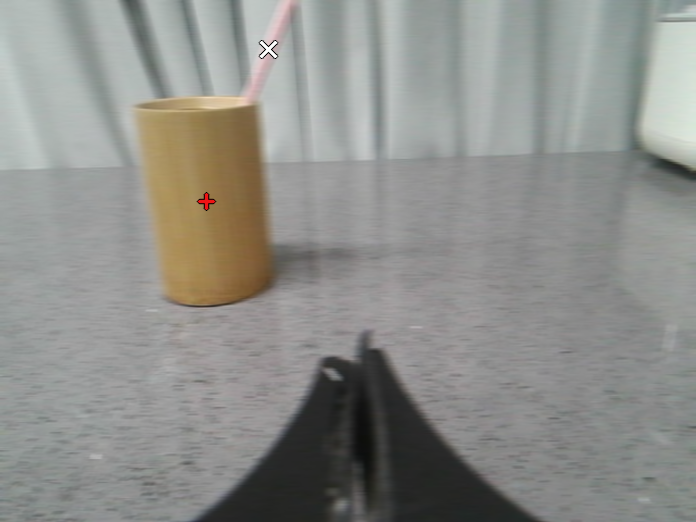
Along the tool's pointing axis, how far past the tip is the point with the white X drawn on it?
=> 26.6 cm
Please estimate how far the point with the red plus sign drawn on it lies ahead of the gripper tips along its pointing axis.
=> 23.0 cm
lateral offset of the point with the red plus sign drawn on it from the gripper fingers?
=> left 9.3 cm
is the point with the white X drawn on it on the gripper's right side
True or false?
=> false
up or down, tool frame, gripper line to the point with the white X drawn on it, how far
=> up 6.9 cm
